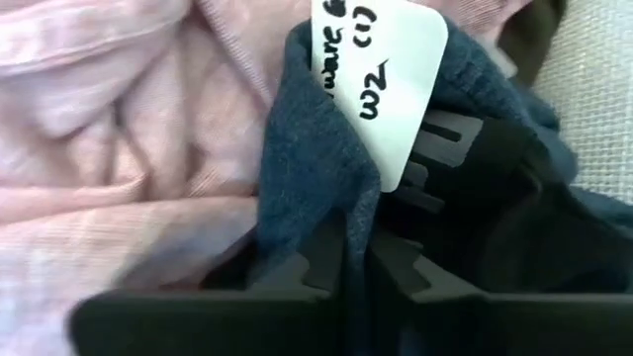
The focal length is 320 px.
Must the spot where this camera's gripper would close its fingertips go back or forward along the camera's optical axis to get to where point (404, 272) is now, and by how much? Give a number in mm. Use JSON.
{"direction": "back", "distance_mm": 43}

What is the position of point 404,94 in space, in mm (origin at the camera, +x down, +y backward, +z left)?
(-26, -99, -28)

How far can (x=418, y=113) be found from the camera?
0.10 meters

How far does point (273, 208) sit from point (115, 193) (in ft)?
0.19

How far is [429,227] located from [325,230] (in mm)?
55

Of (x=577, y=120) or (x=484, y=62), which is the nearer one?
(x=484, y=62)

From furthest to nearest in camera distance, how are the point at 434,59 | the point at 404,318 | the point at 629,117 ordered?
the point at 629,117 > the point at 434,59 > the point at 404,318

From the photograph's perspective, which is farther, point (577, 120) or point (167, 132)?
point (577, 120)

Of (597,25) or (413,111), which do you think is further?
(597,25)

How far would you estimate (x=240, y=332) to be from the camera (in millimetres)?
36

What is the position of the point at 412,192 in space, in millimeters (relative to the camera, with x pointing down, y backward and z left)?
(5, -118, -36)

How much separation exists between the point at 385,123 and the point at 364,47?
0.02 m

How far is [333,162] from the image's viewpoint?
0.10 m

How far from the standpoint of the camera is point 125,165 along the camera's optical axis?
0.12m

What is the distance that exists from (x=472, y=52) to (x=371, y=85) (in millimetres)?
37

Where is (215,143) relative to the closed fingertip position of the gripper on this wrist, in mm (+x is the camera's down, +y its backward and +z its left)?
(-32, -19, 50)

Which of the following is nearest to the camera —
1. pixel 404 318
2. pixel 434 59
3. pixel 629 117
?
pixel 404 318

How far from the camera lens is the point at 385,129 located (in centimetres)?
10.3

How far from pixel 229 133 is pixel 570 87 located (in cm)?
19.0

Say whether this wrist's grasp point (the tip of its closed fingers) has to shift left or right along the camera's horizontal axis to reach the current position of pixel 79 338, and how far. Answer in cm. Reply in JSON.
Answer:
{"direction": "left", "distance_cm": 3.8}

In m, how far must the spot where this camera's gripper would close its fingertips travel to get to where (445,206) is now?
0.04

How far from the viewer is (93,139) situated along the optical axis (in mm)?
116

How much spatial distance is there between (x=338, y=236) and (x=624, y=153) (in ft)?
0.56

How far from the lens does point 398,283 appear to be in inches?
2.46

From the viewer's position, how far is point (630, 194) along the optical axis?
158mm

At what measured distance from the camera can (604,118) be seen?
0.17 metres

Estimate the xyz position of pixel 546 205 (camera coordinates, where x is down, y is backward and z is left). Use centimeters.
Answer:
(0.9, -11.1, -8.1)
